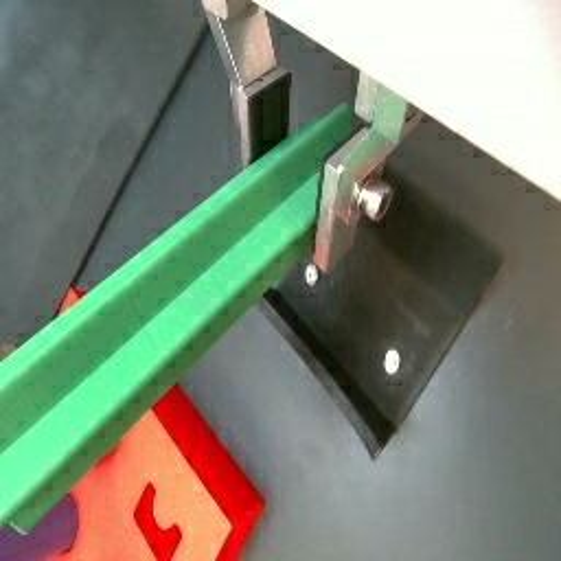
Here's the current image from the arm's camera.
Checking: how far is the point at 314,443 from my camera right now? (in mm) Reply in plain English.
The distance from the camera to the point at 314,443 is 256 mm.

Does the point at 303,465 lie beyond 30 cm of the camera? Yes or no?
No

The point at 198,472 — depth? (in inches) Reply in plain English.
The distance between the lens and the point at 198,472 is 9.6 in.

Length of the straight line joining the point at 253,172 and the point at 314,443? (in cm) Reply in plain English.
The distance separating the point at 253,172 and the point at 314,443 is roughly 17.8 cm.

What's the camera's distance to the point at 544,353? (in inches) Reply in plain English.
The point at 544,353 lies at roughly 8.0 in from the camera.

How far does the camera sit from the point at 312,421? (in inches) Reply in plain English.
The distance between the lens and the point at 312,421 is 10.2 in.

